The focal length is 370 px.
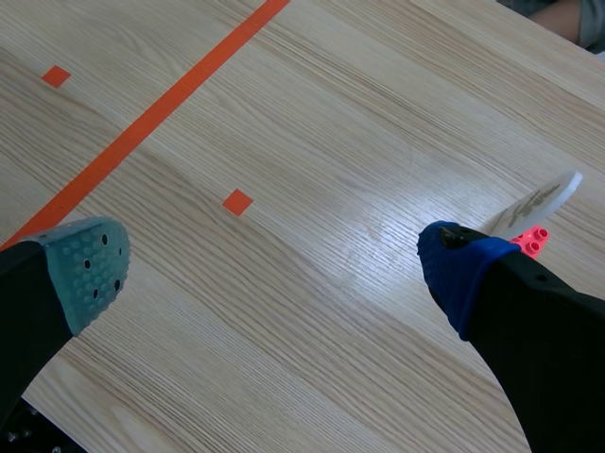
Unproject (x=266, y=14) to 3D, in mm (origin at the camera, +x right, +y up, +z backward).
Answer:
(-46, 232, -404)

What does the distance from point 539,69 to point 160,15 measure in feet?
1.393

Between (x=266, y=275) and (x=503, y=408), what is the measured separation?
0.711ft

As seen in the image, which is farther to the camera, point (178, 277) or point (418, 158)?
point (418, 158)

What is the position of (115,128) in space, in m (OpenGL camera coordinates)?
(-0.177, 0.089, -0.338)

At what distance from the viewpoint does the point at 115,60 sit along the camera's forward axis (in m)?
0.364

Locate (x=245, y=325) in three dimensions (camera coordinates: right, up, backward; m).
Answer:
(-0.050, -0.080, -0.292)

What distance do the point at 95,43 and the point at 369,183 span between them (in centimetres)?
30.9

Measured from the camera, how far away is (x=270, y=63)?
1.252 ft

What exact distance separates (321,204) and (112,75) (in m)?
0.241

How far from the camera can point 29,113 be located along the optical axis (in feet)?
1.100

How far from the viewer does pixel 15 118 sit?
0.332m

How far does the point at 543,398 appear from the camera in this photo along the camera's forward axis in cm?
7.1

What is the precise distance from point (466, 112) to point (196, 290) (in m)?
0.320

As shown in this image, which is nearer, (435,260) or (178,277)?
(435,260)

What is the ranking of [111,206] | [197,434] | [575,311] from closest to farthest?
[575,311]
[197,434]
[111,206]

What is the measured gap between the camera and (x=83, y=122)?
1.108ft

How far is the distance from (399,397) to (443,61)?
347 millimetres

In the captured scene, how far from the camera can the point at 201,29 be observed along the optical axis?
0.387m

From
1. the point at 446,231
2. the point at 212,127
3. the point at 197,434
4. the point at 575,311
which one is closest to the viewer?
the point at 575,311

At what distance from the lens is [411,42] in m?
0.411

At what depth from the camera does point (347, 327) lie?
0.300m

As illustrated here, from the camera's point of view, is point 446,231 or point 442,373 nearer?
point 446,231
